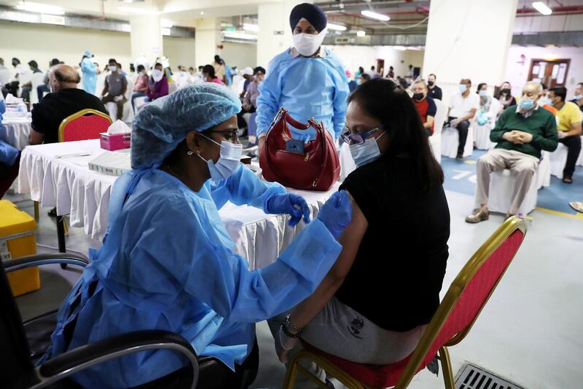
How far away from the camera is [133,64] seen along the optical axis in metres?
13.6

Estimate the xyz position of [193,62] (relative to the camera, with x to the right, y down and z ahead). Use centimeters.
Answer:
(-548, -738, 2198)

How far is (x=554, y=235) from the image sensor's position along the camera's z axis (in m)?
3.59

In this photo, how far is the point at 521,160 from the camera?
3.74 meters

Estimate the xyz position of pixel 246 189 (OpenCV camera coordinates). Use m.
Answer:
(-0.17, -0.02, 1.48)

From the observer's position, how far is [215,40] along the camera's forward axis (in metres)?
16.1

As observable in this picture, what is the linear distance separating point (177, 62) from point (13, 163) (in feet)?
65.8

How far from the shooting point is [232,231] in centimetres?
143

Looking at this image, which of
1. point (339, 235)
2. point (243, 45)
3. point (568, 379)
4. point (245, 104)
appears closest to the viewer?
point (339, 235)

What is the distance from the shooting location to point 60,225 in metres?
2.46

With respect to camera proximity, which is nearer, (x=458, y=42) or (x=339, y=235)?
(x=339, y=235)

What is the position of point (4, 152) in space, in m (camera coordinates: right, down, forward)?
(-2.04, -0.30, 2.81)

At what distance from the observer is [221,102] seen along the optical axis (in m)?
1.04

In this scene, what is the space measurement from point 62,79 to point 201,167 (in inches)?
103

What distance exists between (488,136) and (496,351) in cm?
662

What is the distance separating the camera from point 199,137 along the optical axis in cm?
105

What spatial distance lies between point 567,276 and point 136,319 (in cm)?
300

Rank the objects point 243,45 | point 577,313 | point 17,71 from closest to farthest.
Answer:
point 577,313 < point 17,71 < point 243,45

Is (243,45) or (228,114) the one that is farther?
(243,45)

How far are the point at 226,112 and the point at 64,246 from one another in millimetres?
2000

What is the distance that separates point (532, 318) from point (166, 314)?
216cm

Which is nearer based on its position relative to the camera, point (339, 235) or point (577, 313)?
point (339, 235)

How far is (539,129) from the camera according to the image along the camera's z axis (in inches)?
145
